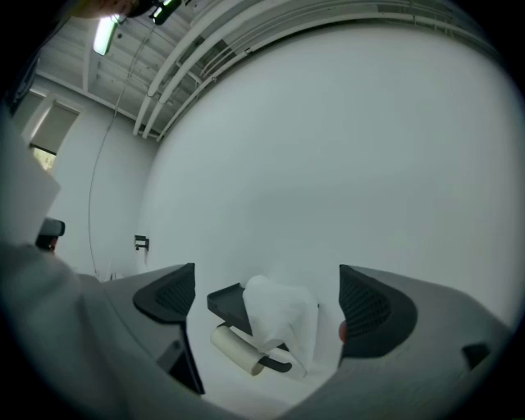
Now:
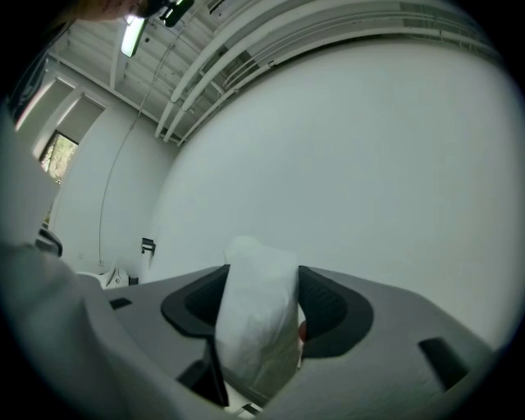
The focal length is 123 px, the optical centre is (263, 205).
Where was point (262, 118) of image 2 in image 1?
[243, 101]
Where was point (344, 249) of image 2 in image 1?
[321, 188]
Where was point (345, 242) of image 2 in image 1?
[321, 182]
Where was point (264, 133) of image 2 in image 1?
[245, 113]
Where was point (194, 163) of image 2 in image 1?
[177, 153]
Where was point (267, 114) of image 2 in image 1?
[246, 97]
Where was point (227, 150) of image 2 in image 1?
[211, 133]
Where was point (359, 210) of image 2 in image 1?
[329, 158]
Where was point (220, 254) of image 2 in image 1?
[215, 222]
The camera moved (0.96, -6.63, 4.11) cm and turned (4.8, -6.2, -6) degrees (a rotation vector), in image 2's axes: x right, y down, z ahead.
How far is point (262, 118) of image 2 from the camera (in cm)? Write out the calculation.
Match in image 1: (243, 101)
Lens distortion: too large to triangulate
Depth by eye ≈ 45.4 cm
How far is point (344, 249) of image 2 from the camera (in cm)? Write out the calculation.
Match in image 1: (321, 188)
Lens distortion: too large to triangulate
Depth by eye ≈ 15.7 cm
